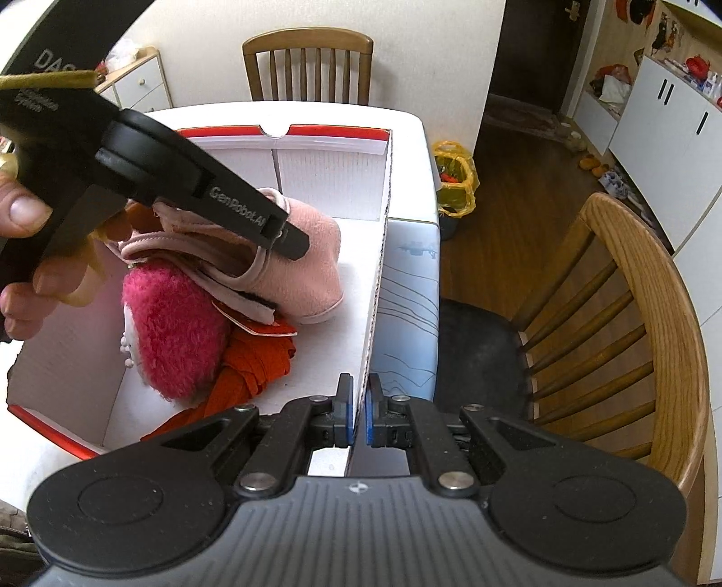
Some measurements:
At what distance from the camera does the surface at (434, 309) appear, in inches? 11.0 in
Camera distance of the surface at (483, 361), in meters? 0.603 m
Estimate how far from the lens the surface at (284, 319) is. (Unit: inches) 8.8 in
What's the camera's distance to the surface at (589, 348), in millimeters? 1018 mm
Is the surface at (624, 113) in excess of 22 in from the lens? yes
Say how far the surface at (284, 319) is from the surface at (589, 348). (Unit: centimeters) 118.8 cm
